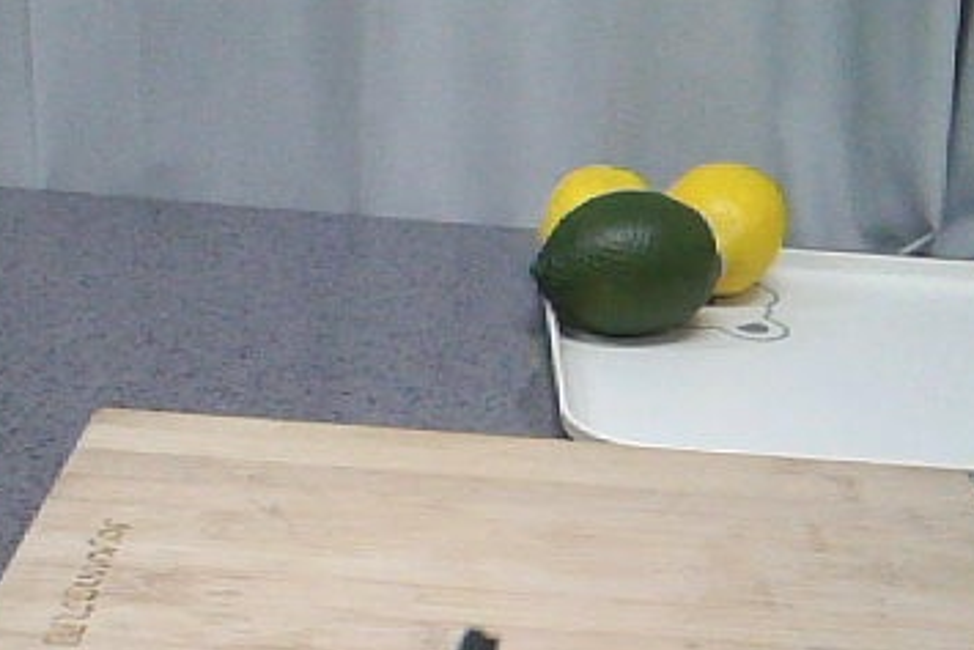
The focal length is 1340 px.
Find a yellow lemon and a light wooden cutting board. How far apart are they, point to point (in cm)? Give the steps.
Yellow lemon: pixel (744, 201), depth ≈ 66.7 cm
Light wooden cutting board: pixel (226, 596), depth ≈ 39.8 cm
Offset across the image ≈ 27.9 cm
Depth offset = 66.7 - 39.8 = 26.9 cm
Total distance = sqrt(offset across the image^2 + depth offset^2) = sqrt(27.9^2 + 26.9^2) = 38.8 cm
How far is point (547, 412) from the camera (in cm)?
56.9
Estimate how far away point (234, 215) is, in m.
0.78
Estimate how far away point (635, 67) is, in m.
0.75
